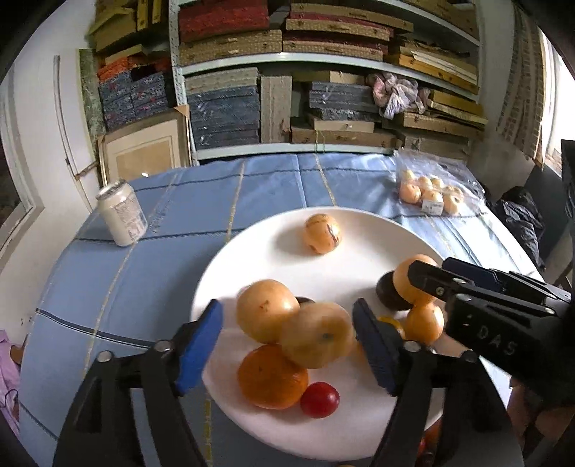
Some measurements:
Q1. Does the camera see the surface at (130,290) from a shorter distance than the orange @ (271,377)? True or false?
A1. False

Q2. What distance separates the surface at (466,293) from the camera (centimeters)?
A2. 8.1 centimeters

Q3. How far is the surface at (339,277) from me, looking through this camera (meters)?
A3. 0.225 meters

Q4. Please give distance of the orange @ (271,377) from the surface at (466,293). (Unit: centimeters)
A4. 11.8 centimeters

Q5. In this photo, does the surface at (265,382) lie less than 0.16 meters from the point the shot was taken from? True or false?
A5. True

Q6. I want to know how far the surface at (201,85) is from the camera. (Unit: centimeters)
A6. 87.5 centimeters

